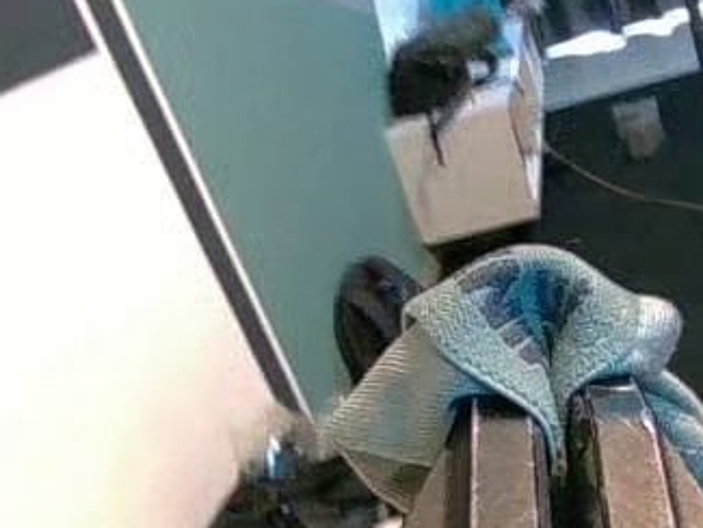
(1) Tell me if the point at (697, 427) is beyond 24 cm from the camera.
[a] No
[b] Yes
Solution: a
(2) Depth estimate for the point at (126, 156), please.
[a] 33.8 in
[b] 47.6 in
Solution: b
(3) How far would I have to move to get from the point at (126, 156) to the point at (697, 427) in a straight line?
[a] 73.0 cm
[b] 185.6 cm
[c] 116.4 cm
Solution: c
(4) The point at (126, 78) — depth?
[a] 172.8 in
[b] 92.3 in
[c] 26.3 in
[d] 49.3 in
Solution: d
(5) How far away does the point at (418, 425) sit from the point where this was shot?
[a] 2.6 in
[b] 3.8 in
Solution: b
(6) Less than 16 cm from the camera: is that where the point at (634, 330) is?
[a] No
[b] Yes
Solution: b
